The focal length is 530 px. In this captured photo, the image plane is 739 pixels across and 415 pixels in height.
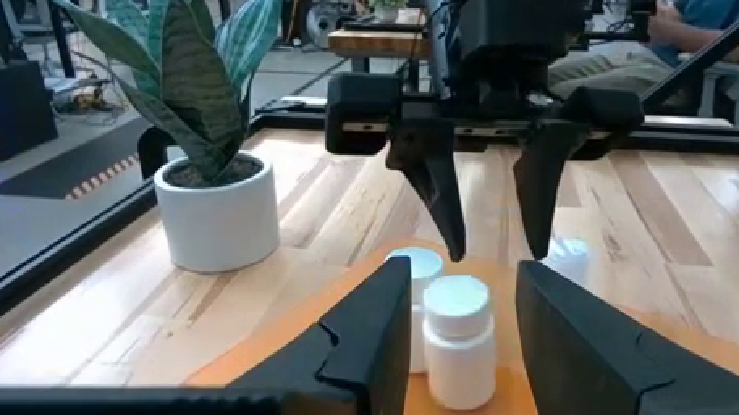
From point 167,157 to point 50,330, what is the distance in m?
0.321

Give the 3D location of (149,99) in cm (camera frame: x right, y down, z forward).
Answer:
(-15.9, -7.9, 39.5)

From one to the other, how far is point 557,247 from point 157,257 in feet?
1.106

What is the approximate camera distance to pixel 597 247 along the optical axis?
1.533 ft

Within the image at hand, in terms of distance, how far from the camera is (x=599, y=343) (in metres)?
0.068

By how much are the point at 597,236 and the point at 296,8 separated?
4512mm

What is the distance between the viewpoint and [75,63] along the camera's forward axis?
4.178 meters

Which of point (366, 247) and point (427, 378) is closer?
point (427, 378)

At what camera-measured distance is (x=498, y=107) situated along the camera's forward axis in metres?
0.293

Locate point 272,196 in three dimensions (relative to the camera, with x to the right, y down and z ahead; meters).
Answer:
(-0.084, -0.010, 0.469)

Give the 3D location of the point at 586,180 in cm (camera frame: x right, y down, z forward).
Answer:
(26.2, -3.3, 61.0)

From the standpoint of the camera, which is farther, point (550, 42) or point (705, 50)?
point (705, 50)

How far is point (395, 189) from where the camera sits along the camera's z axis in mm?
596

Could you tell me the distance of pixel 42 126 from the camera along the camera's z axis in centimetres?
334.6

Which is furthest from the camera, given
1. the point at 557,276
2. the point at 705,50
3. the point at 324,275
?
the point at 705,50

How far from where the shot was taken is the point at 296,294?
1.376 feet

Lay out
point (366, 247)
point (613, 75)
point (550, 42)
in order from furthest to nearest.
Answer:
point (613, 75)
point (366, 247)
point (550, 42)

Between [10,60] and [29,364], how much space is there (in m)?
4.143

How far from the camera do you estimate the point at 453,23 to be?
30.3 cm

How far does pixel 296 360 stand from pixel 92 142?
370.5 centimetres

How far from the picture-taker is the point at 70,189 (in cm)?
271.7

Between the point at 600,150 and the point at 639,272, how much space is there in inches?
5.96
